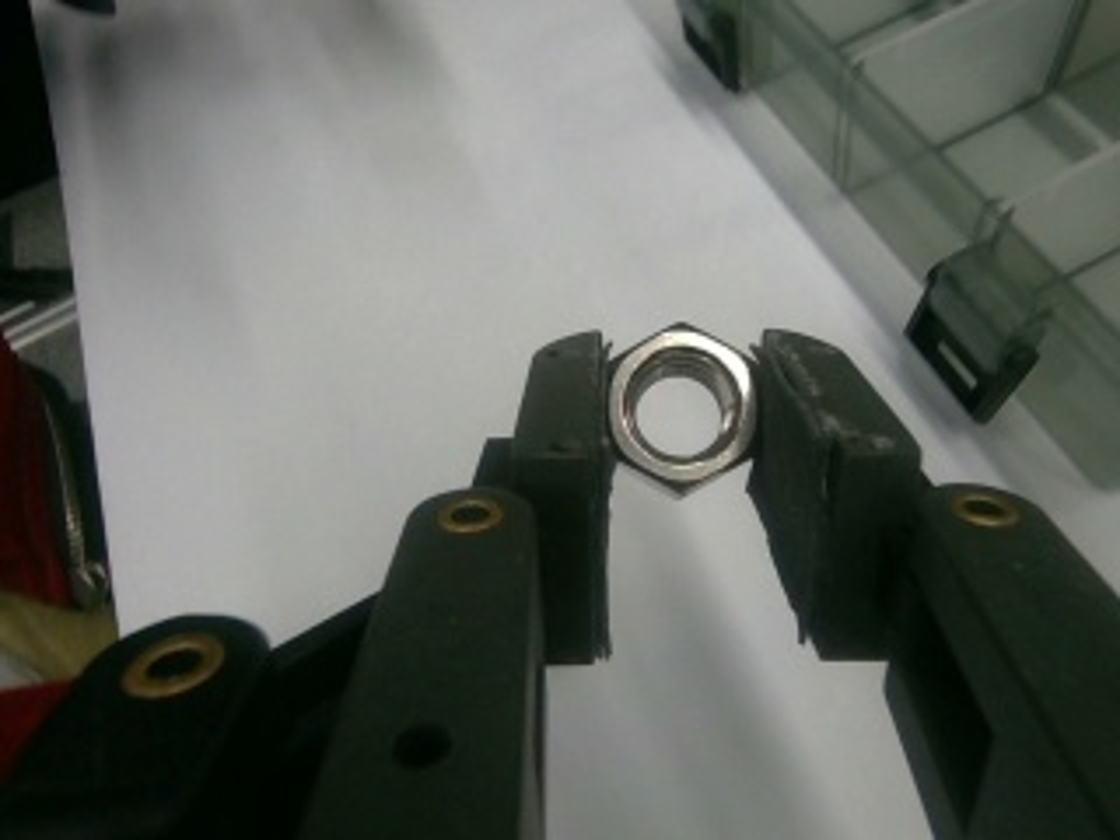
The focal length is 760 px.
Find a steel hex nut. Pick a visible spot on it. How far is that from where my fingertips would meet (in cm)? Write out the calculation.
Where the fingertips would meet: at (689, 464), depth ≈ 11.2 cm
Steel hex nut: at (677, 355), depth ≈ 9.5 cm
Ahead = object depth − fingertip depth = 9.5 − 11.2 = -1.7 cm
Right of the fingertips ≈ -0.3 cm
Down from the fingertips ≈ -1.5 cm
Distance = √(ahead² + right² + down²) = √((-1.7)² + (-0.3)² + (-1.5)²) = 2.3 cm
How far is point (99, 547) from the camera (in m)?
0.228
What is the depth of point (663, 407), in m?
0.178
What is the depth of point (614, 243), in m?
0.204
